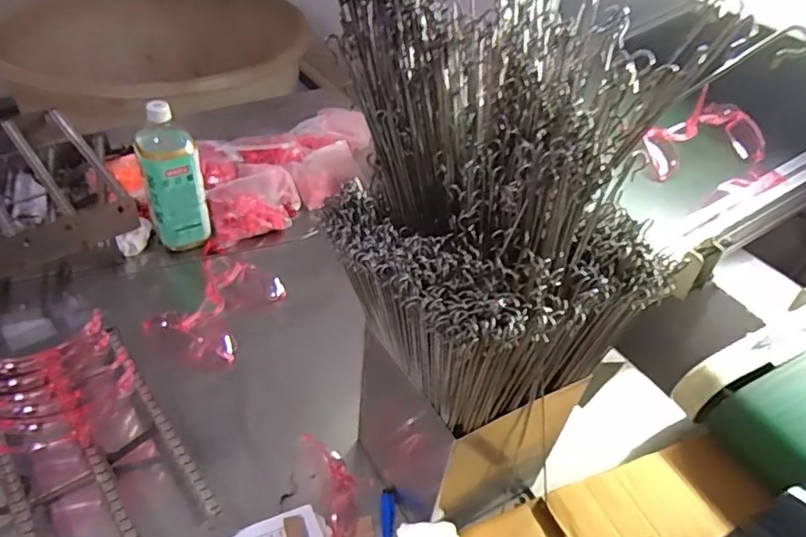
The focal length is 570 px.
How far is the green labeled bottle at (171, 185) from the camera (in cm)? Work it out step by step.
Edges: (153, 100), (191, 250)
Actual span ≈ 23.2 cm
Apparent span = √((191 - 153)² + (250 - 100)²) = 155 px
Distance = focal length × actual span / apparent span = 570 × 23.2 / 155 = 85.3 cm
